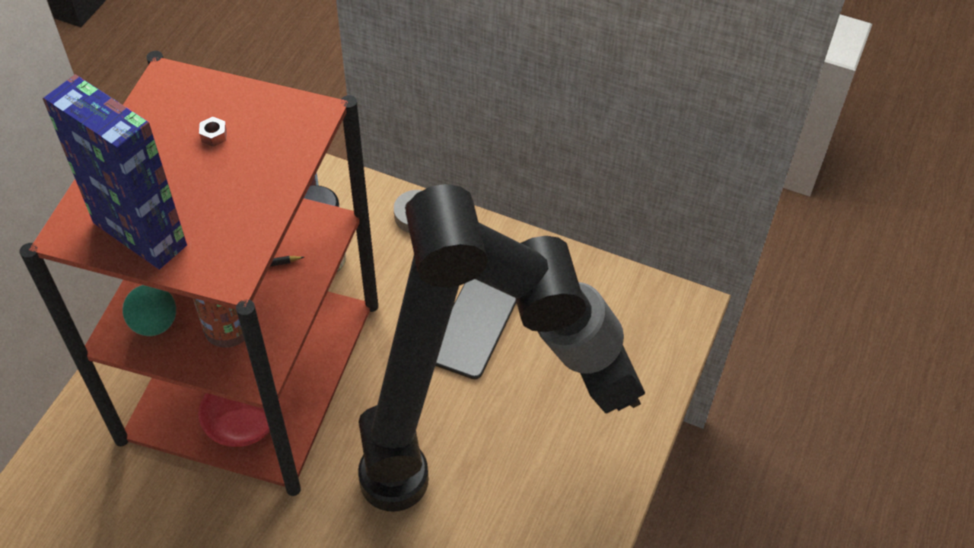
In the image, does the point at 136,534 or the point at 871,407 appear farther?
the point at 871,407

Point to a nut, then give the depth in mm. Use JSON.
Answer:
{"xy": [210, 127], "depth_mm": 1271}

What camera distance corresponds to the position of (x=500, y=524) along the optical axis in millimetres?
1442

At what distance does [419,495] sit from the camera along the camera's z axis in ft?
4.740

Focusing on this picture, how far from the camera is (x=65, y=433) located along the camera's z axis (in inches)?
59.26

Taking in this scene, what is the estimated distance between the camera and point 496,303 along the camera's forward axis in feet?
5.305

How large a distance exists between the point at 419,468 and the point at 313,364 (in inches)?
9.86

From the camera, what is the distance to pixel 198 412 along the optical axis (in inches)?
58.46

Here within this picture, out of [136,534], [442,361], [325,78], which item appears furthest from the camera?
[325,78]

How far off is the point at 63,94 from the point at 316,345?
590 millimetres

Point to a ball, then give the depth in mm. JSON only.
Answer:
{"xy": [149, 310], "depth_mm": 1311}

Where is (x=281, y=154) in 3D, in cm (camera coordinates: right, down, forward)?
(-21.3, -12.4, 125.8)

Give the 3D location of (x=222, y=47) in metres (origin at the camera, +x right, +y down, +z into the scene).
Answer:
(-0.672, -0.575, 3.089)

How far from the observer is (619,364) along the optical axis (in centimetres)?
126.2

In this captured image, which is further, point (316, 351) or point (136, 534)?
point (316, 351)

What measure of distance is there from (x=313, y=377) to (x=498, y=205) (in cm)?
72.3

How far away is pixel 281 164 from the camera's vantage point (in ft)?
4.100

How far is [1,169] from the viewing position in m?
1.831

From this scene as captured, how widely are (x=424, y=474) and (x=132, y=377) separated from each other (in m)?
0.409
